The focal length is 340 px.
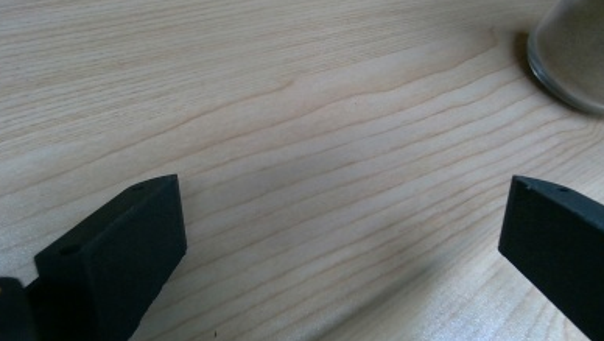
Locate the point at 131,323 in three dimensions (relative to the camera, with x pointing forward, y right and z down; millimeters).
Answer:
(70, -35, 31)

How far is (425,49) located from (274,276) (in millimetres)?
158

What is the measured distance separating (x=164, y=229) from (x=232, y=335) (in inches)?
1.72

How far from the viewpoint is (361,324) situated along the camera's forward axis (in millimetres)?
112

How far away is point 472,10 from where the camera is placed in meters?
0.230

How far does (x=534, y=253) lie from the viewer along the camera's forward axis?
0.083 m

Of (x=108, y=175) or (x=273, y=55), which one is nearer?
(x=108, y=175)

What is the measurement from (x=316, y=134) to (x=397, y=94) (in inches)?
2.11

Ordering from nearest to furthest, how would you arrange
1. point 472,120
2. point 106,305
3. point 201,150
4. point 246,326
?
point 106,305 < point 246,326 < point 201,150 < point 472,120

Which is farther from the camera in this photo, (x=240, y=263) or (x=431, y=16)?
(x=431, y=16)

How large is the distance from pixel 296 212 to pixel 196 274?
4.1 cm

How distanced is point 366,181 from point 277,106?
0.169 feet

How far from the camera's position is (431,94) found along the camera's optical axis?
17.7 cm

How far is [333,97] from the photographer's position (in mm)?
162

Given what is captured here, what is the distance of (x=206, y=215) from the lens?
0.121 metres

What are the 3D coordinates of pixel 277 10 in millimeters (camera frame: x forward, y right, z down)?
(187, -13, -89)

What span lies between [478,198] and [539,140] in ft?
0.201

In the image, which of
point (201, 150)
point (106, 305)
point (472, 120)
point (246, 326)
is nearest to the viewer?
point (106, 305)

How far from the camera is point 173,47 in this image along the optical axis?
158mm

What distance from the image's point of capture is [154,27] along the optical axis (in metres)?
0.162

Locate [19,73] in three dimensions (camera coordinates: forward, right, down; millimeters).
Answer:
(135, -112, -38)

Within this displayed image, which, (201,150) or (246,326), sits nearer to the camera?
(246,326)

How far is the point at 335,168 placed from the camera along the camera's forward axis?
142mm
